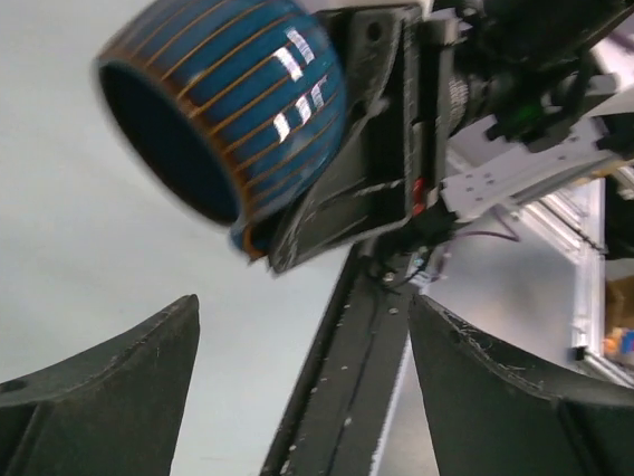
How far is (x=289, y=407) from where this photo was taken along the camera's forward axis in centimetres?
55.6

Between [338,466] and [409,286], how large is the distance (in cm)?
30.2

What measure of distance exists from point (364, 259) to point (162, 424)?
60.1 centimetres

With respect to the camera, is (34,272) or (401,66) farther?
(34,272)

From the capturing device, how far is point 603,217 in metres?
1.14

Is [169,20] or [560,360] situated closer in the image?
[169,20]

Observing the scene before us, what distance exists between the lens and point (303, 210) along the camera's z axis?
0.655 ft

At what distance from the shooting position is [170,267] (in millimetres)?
547

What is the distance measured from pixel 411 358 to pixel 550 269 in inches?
18.20

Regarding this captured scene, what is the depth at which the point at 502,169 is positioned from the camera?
0.57 m

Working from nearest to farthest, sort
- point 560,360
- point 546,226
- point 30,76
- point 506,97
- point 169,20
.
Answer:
point 169,20, point 506,97, point 30,76, point 560,360, point 546,226

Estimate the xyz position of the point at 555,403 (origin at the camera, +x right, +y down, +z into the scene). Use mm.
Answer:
(35, 24, 63)

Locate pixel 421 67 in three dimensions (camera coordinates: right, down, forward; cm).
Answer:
(4.9, -8.0, 20.9)

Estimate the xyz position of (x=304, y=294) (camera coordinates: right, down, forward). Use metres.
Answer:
(-0.019, 0.082, 0.629)

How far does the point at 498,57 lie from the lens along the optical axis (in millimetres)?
248

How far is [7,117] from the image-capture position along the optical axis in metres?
0.52

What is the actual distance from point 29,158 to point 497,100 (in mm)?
516

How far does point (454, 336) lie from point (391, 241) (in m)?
0.63

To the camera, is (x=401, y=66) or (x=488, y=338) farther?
(x=401, y=66)

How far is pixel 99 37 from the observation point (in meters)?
0.63

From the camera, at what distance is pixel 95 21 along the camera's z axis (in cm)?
63.3

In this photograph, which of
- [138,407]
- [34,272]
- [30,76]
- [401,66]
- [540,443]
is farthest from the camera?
[30,76]

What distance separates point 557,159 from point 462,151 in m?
0.42
